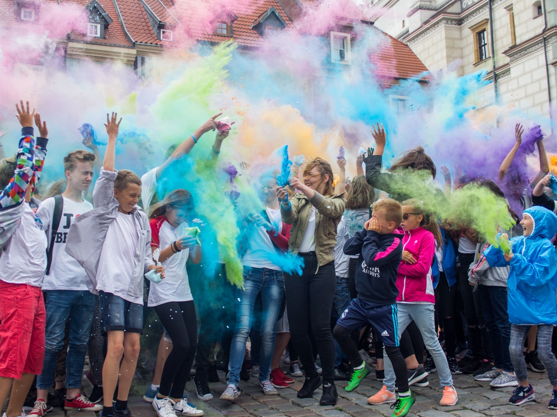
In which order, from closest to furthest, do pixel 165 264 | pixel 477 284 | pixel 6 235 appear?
1. pixel 6 235
2. pixel 165 264
3. pixel 477 284

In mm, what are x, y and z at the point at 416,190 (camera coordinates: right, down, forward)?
(1258, -163, 4850)

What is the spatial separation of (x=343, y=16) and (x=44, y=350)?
27.5ft

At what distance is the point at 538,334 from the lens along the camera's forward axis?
4.31 meters

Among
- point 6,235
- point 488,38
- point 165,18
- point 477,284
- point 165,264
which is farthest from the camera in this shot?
point 488,38

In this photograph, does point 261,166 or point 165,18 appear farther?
point 165,18

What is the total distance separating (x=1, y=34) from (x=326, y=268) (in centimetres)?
734

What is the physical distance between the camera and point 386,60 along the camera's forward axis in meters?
11.6

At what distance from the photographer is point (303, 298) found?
4466 millimetres

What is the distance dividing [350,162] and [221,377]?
6.29 meters

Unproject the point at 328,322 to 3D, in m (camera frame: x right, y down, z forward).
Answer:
(0.41, 0.96, 4.41)

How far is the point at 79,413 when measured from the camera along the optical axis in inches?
157

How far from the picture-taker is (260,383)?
188 inches

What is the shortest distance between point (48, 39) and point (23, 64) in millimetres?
1030

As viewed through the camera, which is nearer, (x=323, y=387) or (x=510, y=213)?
(x=323, y=387)

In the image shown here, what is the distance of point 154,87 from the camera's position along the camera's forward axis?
5373mm

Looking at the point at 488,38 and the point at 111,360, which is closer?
the point at 111,360

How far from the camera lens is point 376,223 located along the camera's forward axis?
168 inches

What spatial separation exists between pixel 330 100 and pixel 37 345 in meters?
6.75

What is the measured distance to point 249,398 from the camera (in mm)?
4473

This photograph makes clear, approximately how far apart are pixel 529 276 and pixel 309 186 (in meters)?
1.98

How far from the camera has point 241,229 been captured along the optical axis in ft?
15.7

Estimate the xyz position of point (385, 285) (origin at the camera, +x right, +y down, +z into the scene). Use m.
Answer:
(0.86, 0.62, 4.25)
